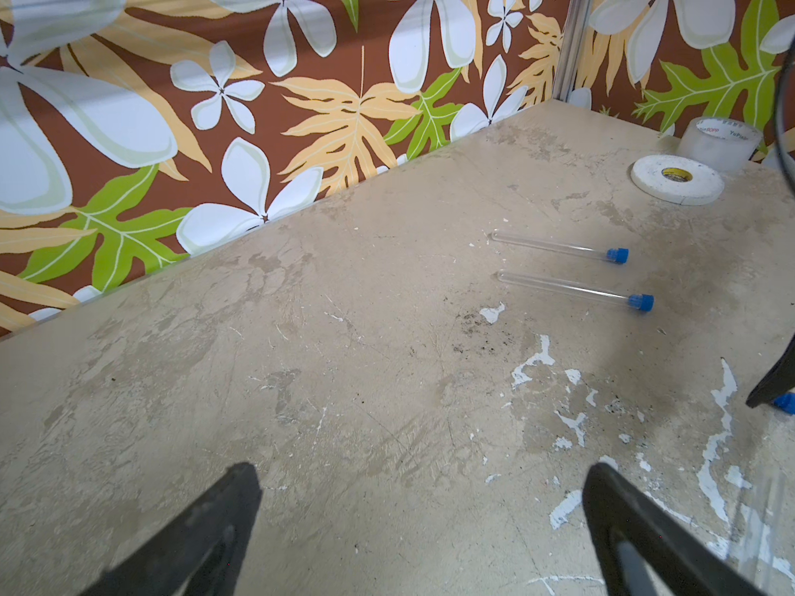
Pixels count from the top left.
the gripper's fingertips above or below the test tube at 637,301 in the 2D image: below
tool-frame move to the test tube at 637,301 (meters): right by 0.226; down by 0.077; forward by 0.247
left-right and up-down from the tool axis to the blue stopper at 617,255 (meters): right by 0.233; down by 0.054
